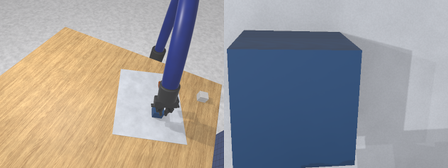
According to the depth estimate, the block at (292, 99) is 0.109 m from the camera.
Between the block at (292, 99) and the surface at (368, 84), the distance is 0.061 m.
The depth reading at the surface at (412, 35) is 0.157 m.
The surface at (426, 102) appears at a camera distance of 0.170 m.
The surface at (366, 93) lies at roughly 0.162 m from the camera.
